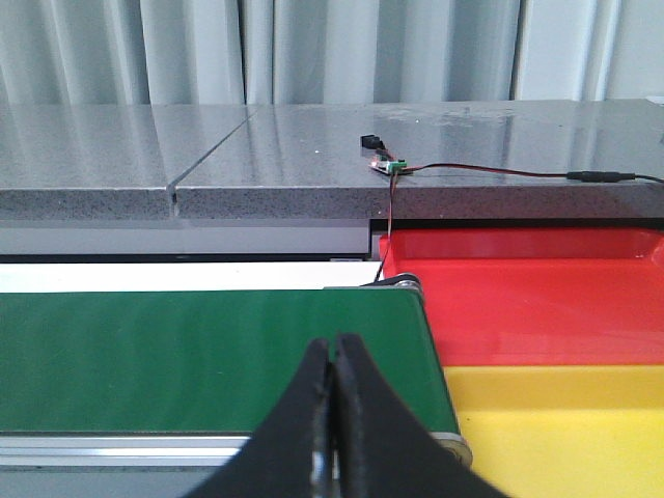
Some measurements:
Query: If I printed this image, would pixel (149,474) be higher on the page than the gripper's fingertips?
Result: No
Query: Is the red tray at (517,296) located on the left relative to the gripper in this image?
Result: No
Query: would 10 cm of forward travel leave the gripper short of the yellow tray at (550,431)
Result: Yes
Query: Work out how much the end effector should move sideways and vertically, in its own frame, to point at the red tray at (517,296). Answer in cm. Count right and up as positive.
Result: [18.5, -16.8]
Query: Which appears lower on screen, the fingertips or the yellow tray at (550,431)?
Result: The yellow tray at (550,431)
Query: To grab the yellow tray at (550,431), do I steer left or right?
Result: right
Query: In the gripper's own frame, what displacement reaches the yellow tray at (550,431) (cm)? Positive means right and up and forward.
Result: [14.6, -17.6, 18.5]
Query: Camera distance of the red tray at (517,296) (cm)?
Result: 52.0
